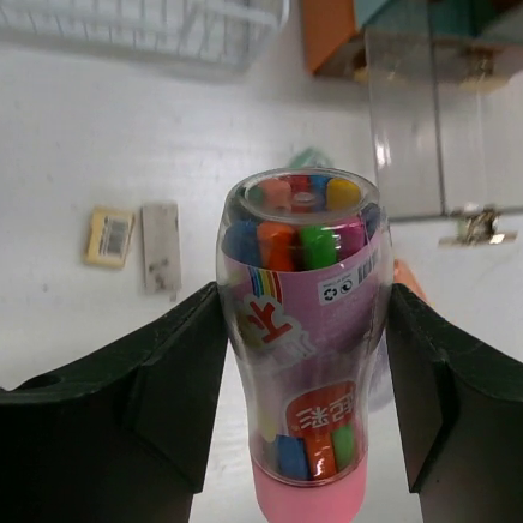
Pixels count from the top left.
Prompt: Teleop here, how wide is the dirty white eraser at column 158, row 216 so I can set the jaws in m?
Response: Looks like 0.020 m.

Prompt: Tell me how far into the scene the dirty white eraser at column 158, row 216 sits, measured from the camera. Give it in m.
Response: Roughly 0.281 m.

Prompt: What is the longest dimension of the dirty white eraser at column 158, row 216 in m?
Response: It's about 0.053 m long.

